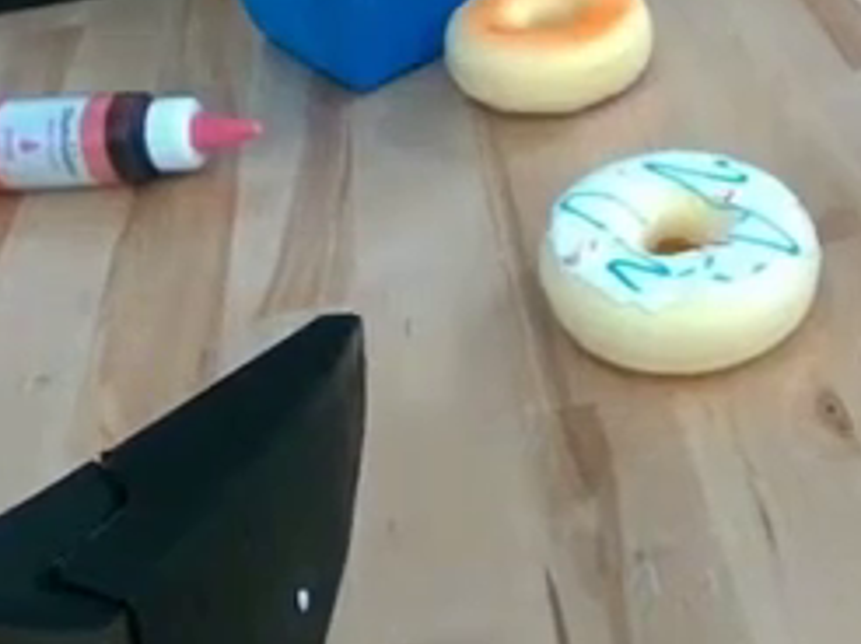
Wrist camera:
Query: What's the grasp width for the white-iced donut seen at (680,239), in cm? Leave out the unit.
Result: 7.9
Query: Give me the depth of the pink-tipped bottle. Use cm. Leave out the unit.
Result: 42.2
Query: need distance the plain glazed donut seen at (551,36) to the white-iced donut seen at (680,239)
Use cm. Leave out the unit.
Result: 12.2
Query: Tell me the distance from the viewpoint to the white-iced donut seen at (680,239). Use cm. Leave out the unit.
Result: 34.4
